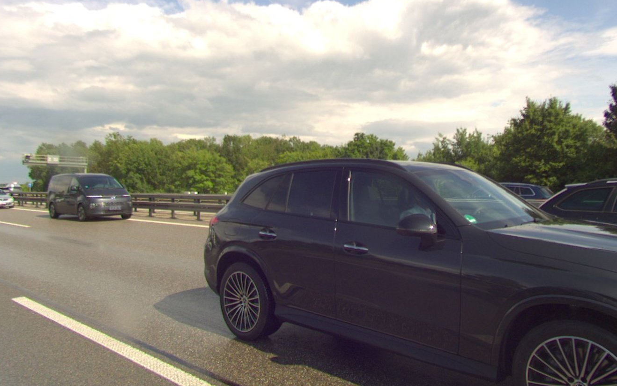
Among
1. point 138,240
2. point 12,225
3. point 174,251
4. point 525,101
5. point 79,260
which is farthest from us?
point 525,101

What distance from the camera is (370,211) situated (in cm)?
466

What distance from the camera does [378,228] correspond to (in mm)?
4524

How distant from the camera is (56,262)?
364 inches

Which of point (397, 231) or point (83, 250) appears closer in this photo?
point (397, 231)

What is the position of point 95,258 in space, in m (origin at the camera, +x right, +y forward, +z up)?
(-4.22, 9.50, -1.26)

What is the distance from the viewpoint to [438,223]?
473cm

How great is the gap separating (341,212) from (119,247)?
8.45 m

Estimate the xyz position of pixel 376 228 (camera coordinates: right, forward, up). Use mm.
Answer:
(665, 4548, -334)

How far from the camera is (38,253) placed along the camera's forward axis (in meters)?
10.6

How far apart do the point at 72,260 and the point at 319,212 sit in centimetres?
733

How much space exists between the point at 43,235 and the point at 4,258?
17.9 feet

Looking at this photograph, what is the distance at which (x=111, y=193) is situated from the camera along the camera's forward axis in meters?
20.0

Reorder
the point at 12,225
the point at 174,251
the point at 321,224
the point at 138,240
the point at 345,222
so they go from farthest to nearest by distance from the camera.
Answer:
1. the point at 12,225
2. the point at 138,240
3. the point at 174,251
4. the point at 345,222
5. the point at 321,224

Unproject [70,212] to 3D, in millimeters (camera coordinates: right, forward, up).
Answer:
(-9869, 19889, -767)

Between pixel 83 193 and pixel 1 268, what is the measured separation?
37.7 ft

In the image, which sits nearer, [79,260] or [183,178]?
[79,260]

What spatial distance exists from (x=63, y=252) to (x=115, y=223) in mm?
8085

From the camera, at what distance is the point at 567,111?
32.8 m

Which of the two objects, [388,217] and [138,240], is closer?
[388,217]

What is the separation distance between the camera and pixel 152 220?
20.3m

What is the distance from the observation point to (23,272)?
8233 mm

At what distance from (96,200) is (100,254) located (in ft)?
33.9
